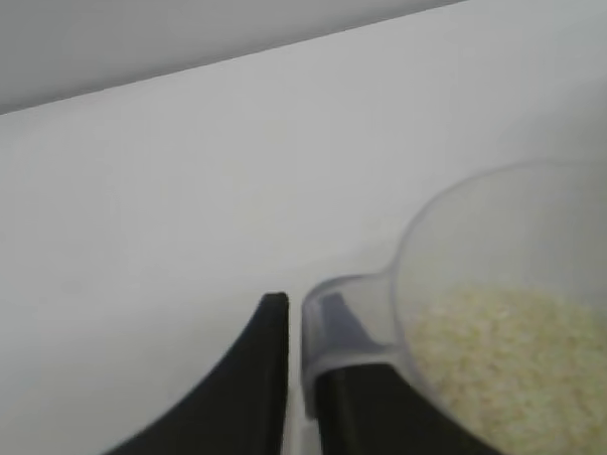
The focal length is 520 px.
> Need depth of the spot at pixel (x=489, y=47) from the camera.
~11.9 in
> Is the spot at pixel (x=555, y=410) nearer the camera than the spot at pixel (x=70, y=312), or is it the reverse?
the spot at pixel (x=555, y=410)
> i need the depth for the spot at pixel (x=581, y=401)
~6.2 in
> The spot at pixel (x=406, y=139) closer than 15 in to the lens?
yes
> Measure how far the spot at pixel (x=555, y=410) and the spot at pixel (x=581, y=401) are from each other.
~0.3 in
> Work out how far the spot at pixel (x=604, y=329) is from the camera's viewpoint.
~6.9 in
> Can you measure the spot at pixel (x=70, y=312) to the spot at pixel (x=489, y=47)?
~10.3 in
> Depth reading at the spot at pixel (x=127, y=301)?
~8.1 in
